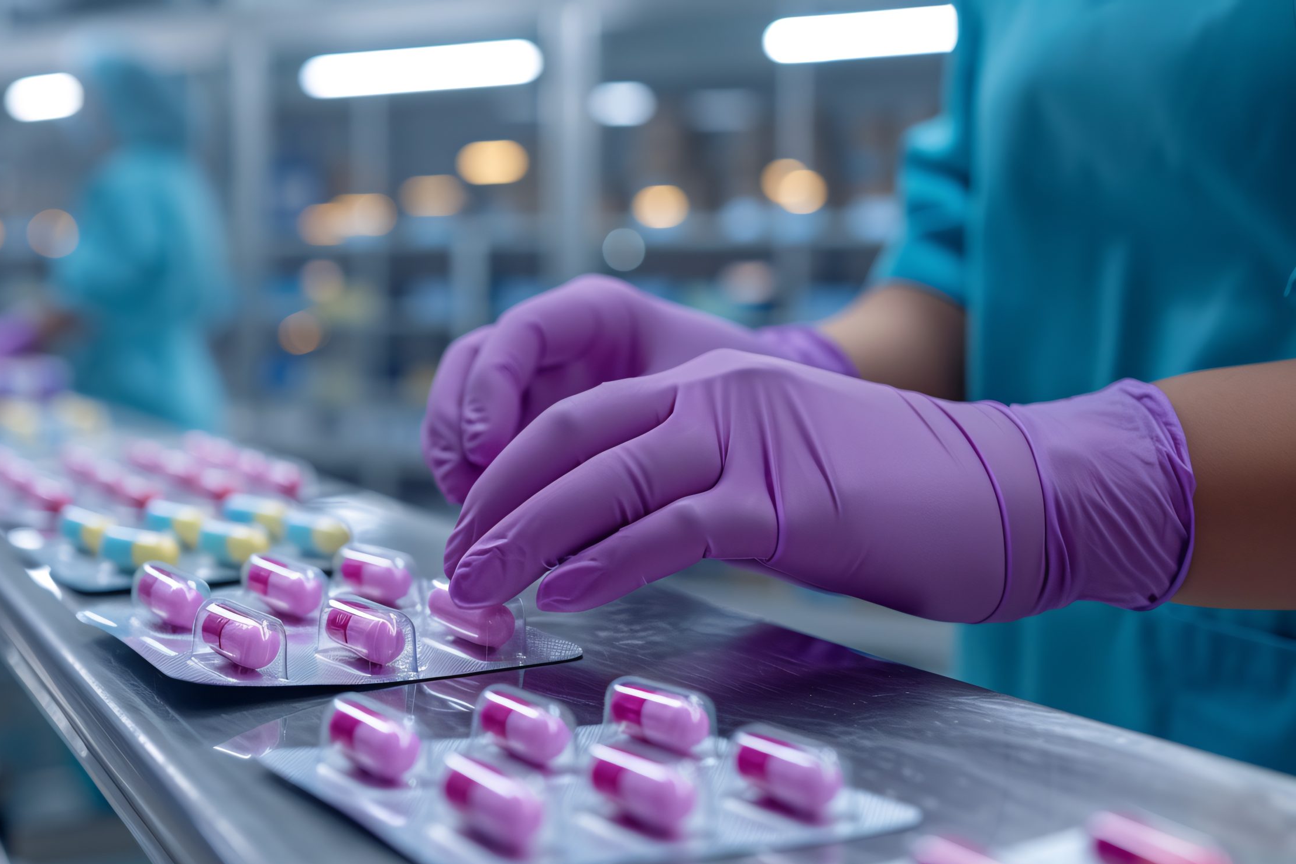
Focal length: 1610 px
### Need the farther of the purple latex glove at <835, 493> and pixel <1260, 149> from the camera. Return JSON.
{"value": "pixel <1260, 149>"}

### I'd like the distance from the camera to the blister pack at <574, 787>. (Unit: meters) Return JSON.
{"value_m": 0.328}

### Seen from the camera, which is farther off, pixel <1251, 62> or pixel <243, 698>? Return JSON.
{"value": "pixel <1251, 62>"}

### Tell me how far into the scene pixel <774, 506> sits, measured from the camera. (Unit: meters) Return JSON.
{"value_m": 0.398}

